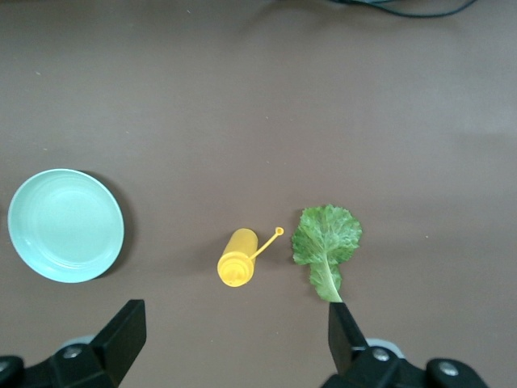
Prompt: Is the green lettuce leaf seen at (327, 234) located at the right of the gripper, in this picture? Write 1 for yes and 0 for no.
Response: 1

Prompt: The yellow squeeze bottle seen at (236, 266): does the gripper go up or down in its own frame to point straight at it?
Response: Down

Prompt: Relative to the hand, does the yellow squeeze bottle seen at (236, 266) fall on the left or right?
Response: Left

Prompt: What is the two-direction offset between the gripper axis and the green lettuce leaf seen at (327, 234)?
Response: Right: 12.7 cm, down: 4.7 cm

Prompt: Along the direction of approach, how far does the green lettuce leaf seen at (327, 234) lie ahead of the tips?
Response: 35.7 cm

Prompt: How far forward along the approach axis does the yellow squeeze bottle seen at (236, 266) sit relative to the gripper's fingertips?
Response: 23.0 cm

